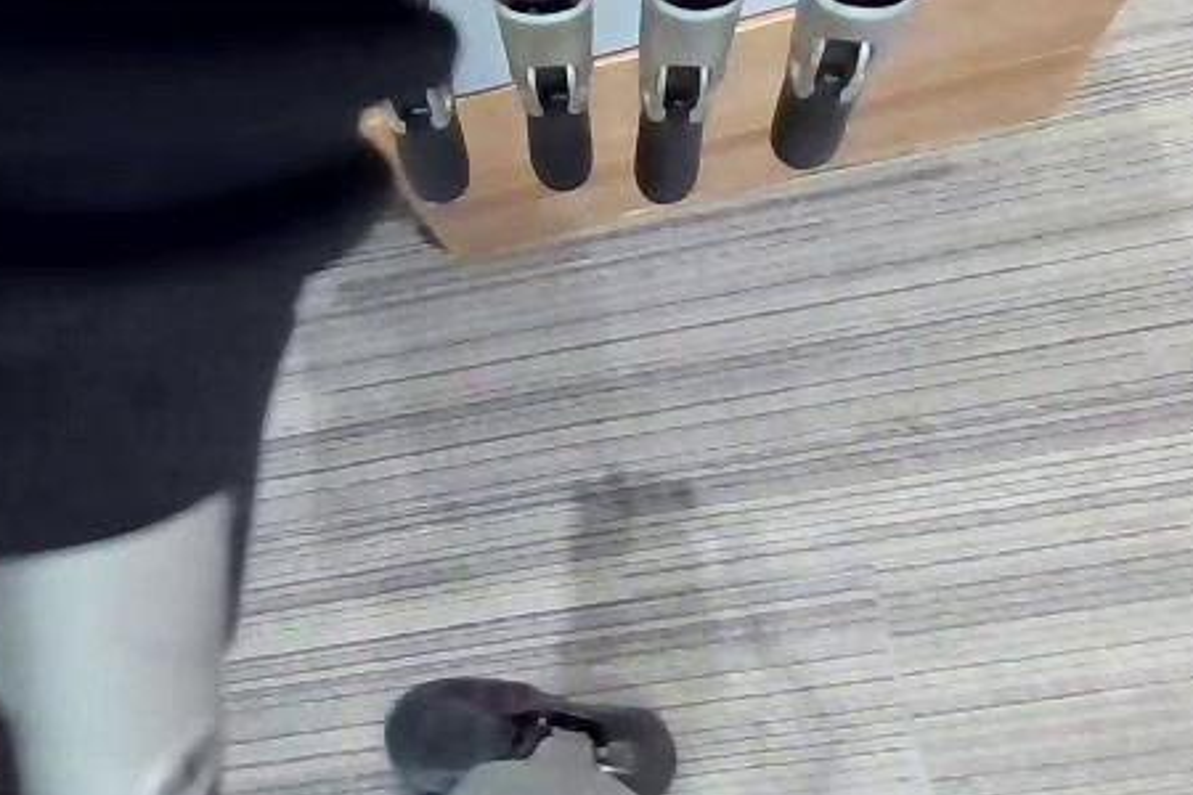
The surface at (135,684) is 52 cm above the floor.
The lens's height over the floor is 59 cm.
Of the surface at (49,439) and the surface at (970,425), the surface at (49,439) is higher.
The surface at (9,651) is 53 cm above the floor.
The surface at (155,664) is 52 cm above the floor.
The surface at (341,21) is 55 cm above the floor.
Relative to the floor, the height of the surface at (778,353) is 0 cm.
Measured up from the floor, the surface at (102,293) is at 55 cm.
